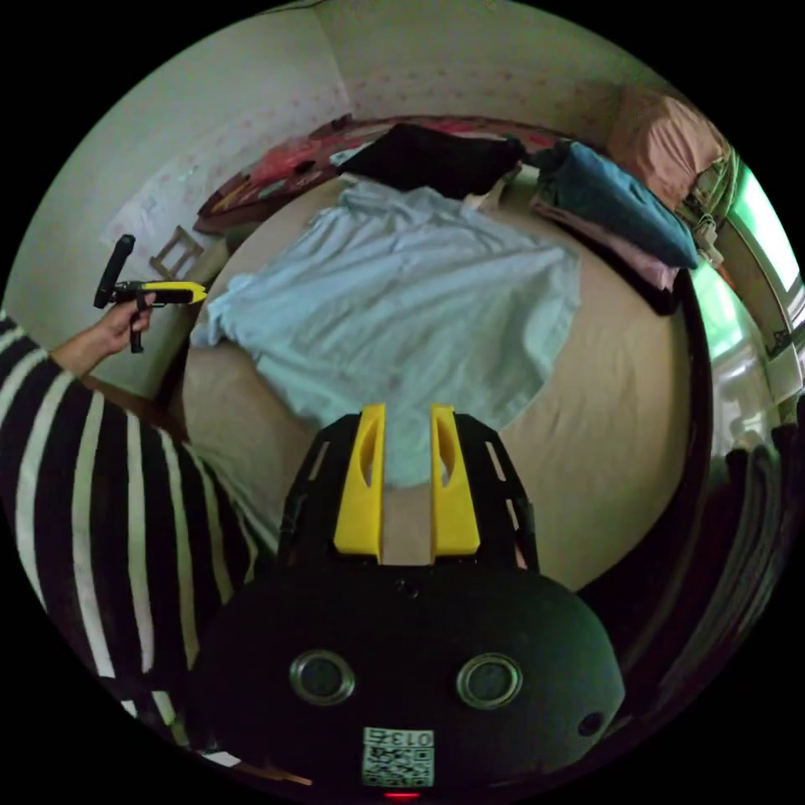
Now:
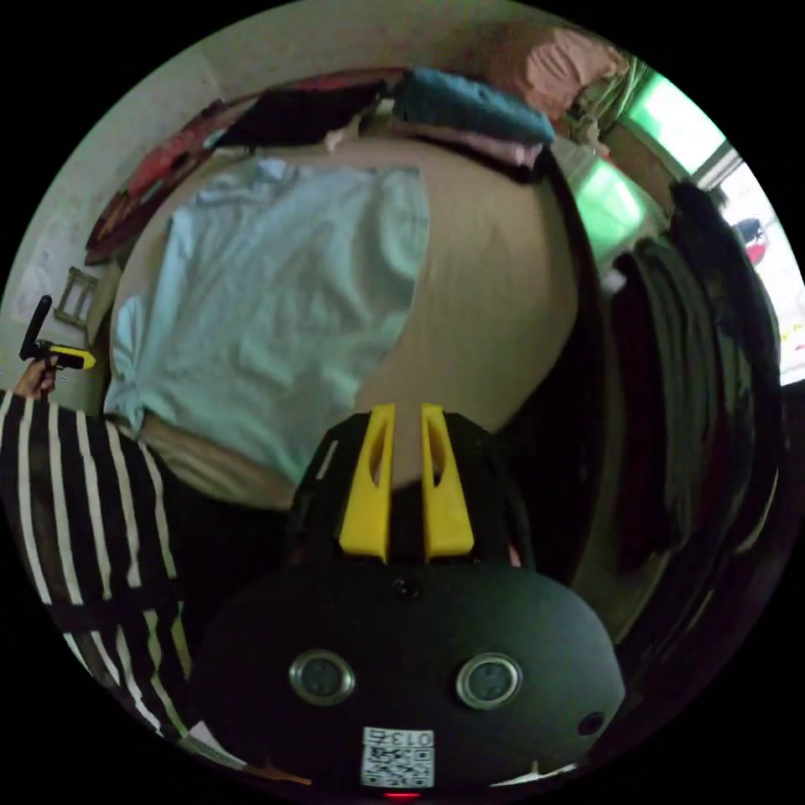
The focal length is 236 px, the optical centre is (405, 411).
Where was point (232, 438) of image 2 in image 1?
hidden
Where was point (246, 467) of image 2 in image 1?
hidden
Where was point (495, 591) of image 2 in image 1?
on the gripper
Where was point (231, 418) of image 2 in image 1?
hidden
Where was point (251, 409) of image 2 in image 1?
hidden
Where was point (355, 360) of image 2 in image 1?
hidden
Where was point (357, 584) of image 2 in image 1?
on the gripper
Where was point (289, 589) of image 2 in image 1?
on the gripper
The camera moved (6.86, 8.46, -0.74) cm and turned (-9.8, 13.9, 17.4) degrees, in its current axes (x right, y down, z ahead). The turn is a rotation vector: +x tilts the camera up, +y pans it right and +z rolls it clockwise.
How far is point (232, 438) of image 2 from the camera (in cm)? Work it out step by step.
Match in image 1: hidden, so can't triangulate
Estimated depth: about 22.5 cm
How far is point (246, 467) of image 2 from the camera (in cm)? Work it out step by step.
Match in image 1: hidden, so can't triangulate
Estimated depth: about 22.5 cm
